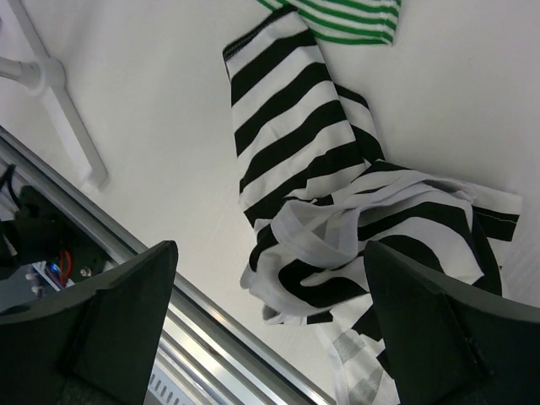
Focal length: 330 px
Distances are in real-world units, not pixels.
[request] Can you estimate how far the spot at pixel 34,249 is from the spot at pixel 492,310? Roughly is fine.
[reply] About 51 centimetres, straight-line.
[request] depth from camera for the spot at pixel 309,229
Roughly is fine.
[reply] 15 centimetres or so.
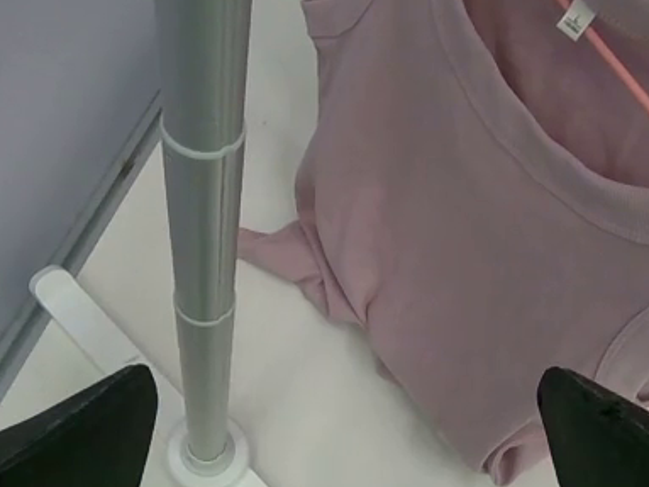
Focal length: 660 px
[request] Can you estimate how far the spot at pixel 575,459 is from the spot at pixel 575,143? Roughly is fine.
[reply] About 20 centimetres, straight-line.
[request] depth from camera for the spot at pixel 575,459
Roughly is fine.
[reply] 12 centimetres or so.
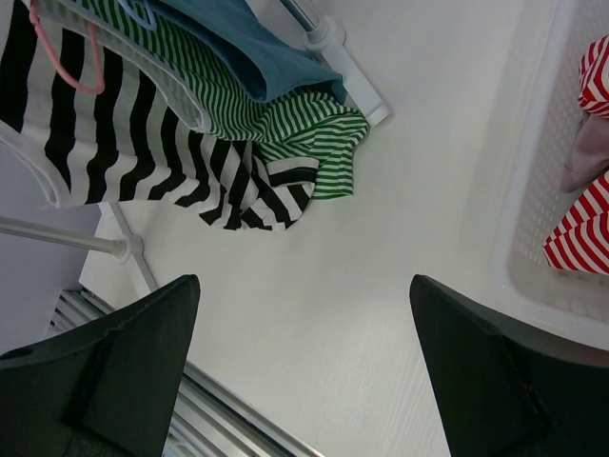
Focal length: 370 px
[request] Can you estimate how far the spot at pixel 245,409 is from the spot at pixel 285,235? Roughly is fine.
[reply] About 24 centimetres, straight-line.
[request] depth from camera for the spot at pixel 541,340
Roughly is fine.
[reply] 8 centimetres or so.
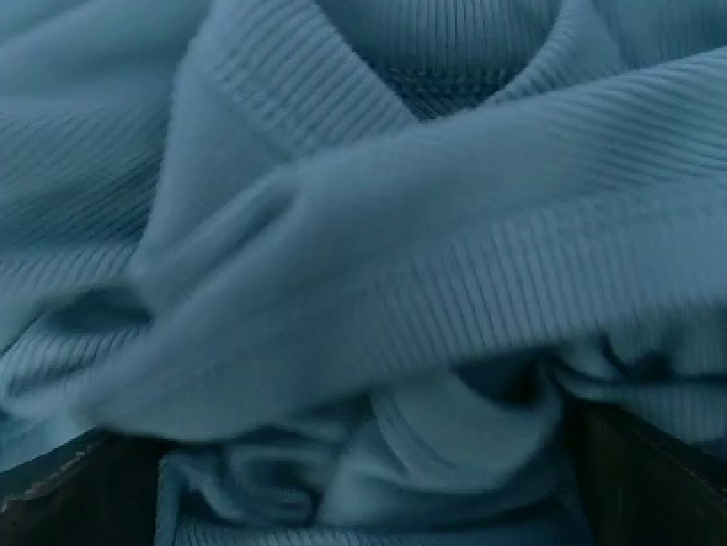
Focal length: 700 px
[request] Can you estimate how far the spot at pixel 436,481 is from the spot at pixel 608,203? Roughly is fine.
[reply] About 5 centimetres, straight-line.
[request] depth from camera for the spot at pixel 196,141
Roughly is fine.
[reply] 10 centimetres or so.
